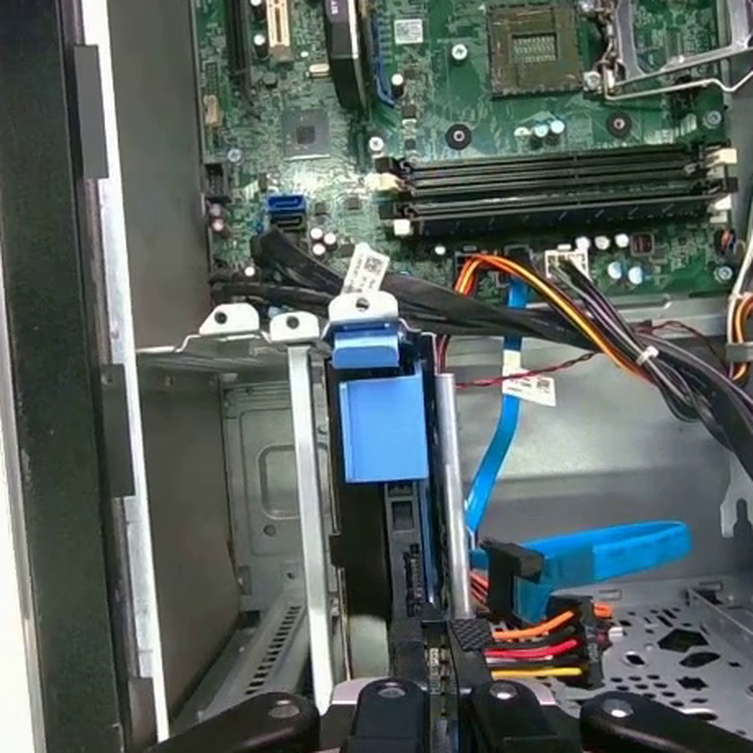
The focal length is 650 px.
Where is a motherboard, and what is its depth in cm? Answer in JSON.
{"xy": [432, 131], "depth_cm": 30.2}
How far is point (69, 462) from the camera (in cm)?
14.9
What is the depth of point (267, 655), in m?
0.250
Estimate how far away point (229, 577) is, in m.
0.296
